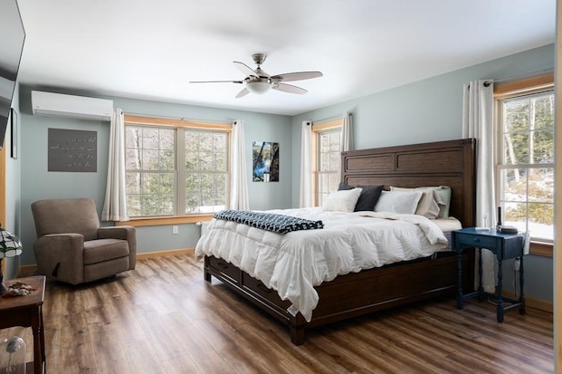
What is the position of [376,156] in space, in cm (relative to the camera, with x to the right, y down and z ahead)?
(129, -42, 483)

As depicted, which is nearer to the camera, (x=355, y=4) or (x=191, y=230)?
(x=355, y=4)

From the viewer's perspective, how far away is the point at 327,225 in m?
3.20

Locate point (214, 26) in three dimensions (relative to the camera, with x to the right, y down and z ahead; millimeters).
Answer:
(-540, -1292, 2856)

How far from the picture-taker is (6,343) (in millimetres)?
1828

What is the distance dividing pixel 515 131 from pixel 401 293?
6.66 ft

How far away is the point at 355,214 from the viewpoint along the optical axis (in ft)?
13.0

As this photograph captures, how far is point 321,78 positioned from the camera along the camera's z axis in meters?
4.32

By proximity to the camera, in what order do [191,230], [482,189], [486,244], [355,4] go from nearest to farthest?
[355,4] < [486,244] < [482,189] < [191,230]

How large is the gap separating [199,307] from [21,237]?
298 centimetres

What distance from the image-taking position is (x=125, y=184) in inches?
202

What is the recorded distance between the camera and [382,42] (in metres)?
3.19

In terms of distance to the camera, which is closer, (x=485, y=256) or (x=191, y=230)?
(x=485, y=256)

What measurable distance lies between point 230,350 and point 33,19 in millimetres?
2906

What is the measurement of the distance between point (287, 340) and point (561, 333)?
7.36 ft

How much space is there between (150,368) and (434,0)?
3.10 meters

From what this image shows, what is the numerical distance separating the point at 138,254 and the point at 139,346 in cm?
302

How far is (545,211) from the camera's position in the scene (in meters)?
3.36

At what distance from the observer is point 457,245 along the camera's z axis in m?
3.34

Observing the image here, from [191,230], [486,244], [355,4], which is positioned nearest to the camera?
[355,4]

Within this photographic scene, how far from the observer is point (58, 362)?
2.31 metres

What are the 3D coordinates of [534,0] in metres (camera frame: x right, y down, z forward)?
(1.74, -1.28, 2.45)

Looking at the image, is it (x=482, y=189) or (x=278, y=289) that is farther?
(x=482, y=189)
